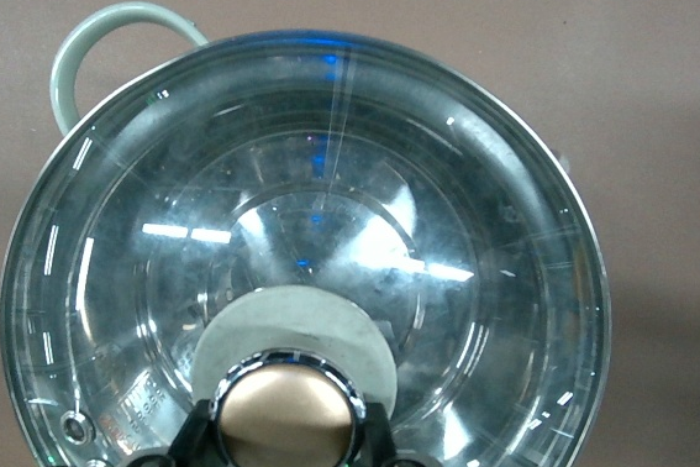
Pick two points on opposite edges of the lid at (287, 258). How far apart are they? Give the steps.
True size ~ 22.6 cm
Edges: (10, 246), (604, 272)
Size in pixels = sqrt((604 - 10)**2 + (272 - 246)**2) = 595 px
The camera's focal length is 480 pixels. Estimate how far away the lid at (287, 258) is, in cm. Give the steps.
Distance from the camera = focal length * true size / size in pixels = 480 * 22.6 / 595 = 18.2 cm
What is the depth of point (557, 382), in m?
0.193
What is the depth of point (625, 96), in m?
0.299
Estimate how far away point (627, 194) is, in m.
0.308
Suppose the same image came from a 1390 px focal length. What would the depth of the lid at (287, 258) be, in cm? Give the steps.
Distance from the camera = focal length * true size / size in pixels = 1390 * 22.6 / 595 = 52.8 cm
